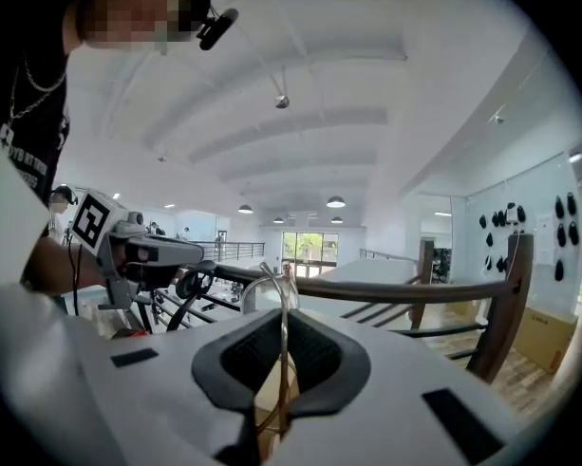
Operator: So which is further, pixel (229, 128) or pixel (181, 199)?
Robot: Pixel (181, 199).
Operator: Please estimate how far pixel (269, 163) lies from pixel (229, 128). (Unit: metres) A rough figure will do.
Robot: 1.7 m.
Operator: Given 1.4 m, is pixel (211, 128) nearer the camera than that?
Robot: No.
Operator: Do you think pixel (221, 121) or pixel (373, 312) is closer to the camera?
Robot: Pixel (373, 312).
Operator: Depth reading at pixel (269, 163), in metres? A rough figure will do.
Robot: 4.3 m.
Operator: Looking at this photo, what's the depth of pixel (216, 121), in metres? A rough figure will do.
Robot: 2.4 m.
